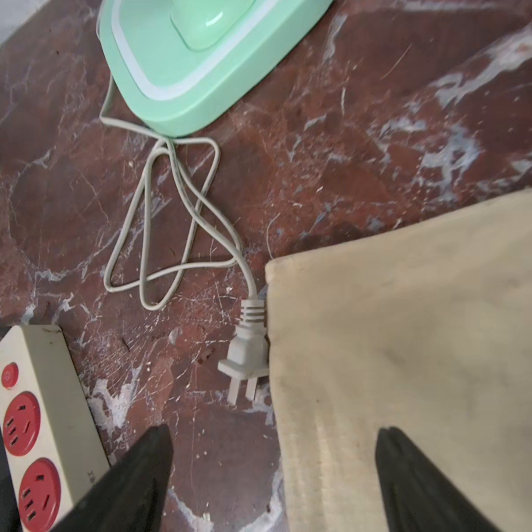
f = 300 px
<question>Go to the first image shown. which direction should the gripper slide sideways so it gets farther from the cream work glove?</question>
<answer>left</answer>
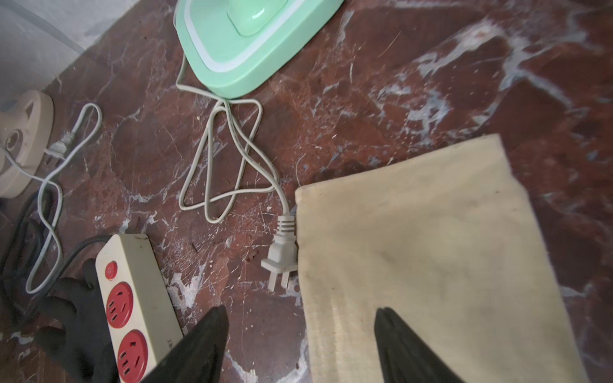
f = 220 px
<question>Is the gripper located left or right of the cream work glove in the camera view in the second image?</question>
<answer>left</answer>
